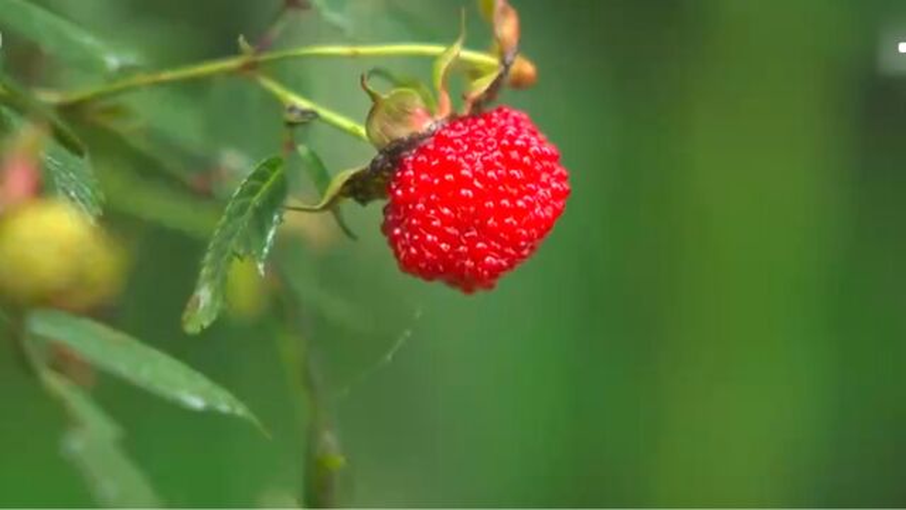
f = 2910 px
> camera to the fruit stem @ (248, 65) distance pls
A) 533 mm
B) 298 mm
B)
> Which sits closer to the camera, the spot at pixel (54, 237) or the spot at pixel (79, 200), in this frame?
A) the spot at pixel (79, 200)
B) the spot at pixel (54, 237)
A)
> Estimate depth: the green leaf @ (135, 361).
A) 1335 mm
B) 616 mm
C) 284 mm
C)
> please estimate depth for the ripe red raspberry
A) 620 mm
B) 292 mm
C) 2797 mm
D) 1317 mm
B)
> What is the direct line distance between the fruit stem @ (248, 65) and the green leaf @ (135, 361)?
A) 5 mm
B) 18 mm
C) 34 mm
D) 9 mm
C)
> what depth is the spot at pixel (62, 285) at
A) 674 mm
B) 3012 mm
C) 1425 mm
D) 319 mm
D)
> i need the depth for the spot at pixel (119, 108)
A) 99 mm
B) 315 mm
C) 176 mm
B)
